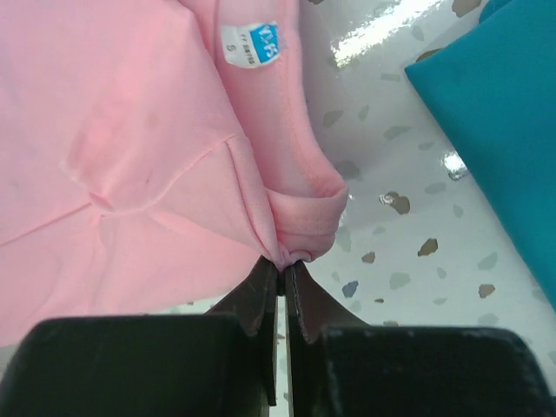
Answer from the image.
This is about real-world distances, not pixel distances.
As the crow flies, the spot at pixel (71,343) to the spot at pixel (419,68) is 7.3 inches.
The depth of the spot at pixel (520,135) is 6.2 inches.
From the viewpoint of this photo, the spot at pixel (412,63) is 7.2 inches away.
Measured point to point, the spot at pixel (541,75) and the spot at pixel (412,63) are 2.3 inches apart.
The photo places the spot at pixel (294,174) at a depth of 6.4 inches.
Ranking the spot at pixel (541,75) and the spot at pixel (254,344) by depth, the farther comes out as the spot at pixel (541,75).
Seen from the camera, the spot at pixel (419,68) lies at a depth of 6.8 inches.
